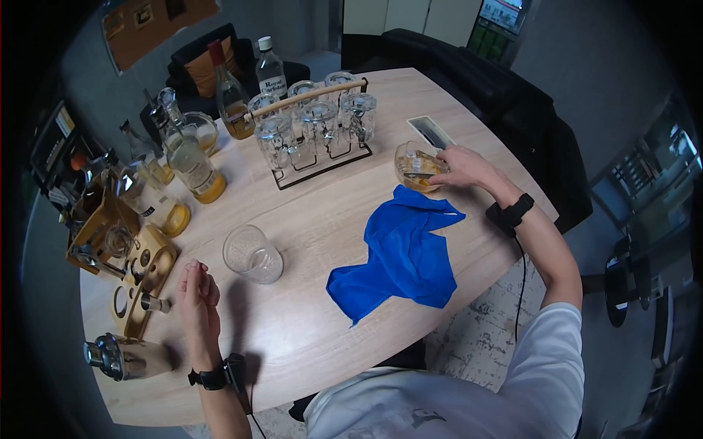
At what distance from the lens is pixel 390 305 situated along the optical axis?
378 millimetres

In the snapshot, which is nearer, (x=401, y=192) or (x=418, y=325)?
(x=418, y=325)

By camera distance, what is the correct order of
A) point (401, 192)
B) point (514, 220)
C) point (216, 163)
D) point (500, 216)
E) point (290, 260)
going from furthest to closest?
1. point (216, 163)
2. point (401, 192)
3. point (290, 260)
4. point (500, 216)
5. point (514, 220)

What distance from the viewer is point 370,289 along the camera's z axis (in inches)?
14.89

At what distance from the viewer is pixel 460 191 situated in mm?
491

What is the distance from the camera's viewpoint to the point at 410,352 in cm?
48.4

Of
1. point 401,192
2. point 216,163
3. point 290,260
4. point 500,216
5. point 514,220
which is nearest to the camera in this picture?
point 514,220

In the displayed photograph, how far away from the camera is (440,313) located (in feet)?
1.229

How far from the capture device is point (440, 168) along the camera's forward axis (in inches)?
19.44

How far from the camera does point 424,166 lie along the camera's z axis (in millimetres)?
491

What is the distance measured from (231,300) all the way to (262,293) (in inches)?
2.70

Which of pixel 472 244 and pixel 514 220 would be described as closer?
pixel 514 220

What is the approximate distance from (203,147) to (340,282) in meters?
0.500

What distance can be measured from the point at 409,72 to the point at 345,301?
2.889ft

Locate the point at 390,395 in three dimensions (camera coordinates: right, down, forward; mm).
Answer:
(49, 308, 337)

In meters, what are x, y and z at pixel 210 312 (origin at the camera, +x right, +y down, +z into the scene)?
(-0.228, 0.122, 0.262)

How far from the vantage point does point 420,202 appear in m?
0.424

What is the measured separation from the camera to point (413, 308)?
378 millimetres

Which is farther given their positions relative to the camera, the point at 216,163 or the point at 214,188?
the point at 216,163

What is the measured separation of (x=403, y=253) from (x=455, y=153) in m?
0.206

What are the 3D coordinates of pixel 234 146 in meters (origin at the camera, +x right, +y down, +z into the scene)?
(-0.359, -0.232, 0.520)

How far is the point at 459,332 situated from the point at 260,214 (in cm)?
116.3

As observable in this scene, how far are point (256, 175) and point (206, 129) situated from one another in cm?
21.5
